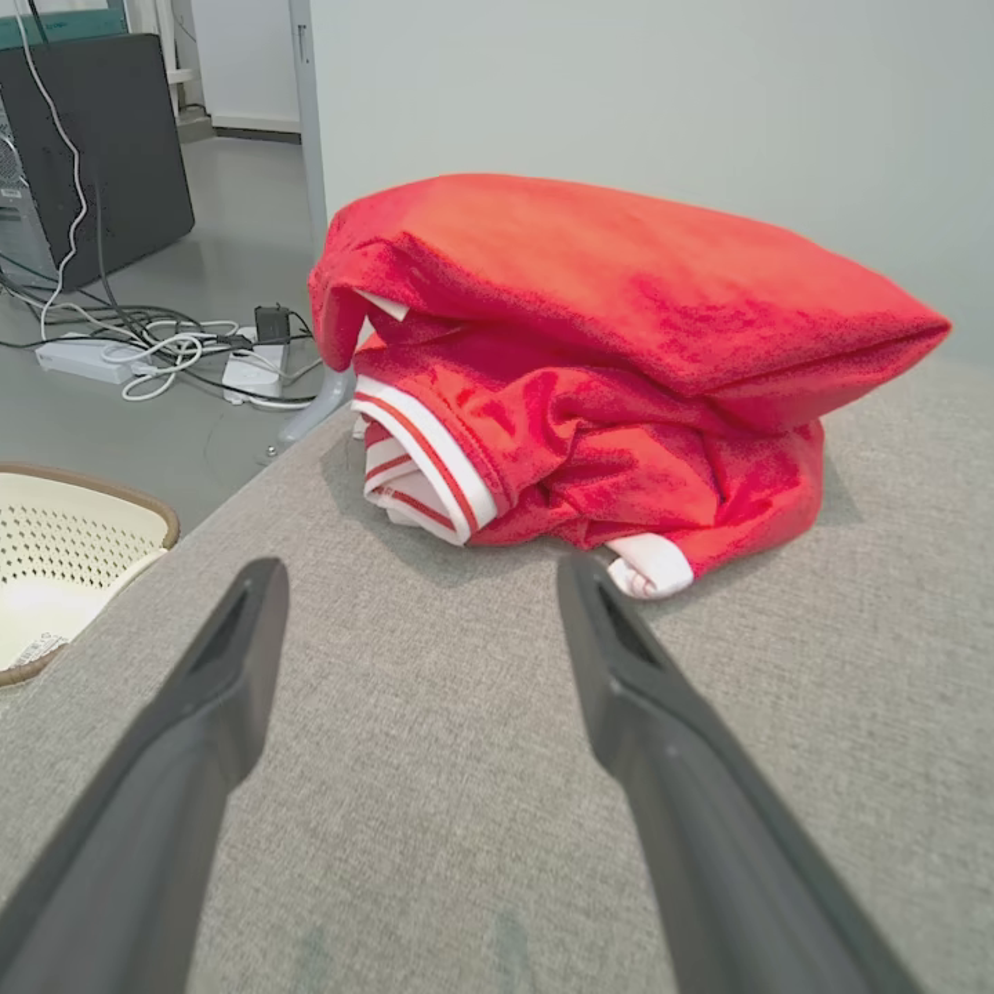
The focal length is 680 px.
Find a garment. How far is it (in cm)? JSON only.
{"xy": [608, 343], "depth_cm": 21.3}
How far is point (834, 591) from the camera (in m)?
0.23
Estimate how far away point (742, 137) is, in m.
0.60
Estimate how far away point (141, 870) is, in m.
0.06
